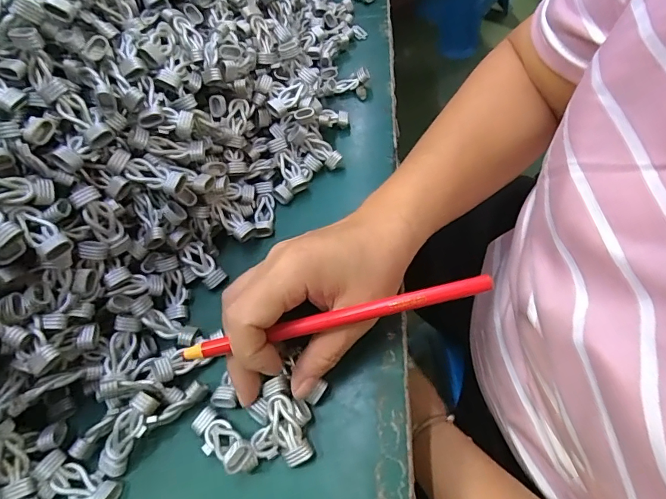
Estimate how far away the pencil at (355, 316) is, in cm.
23.6
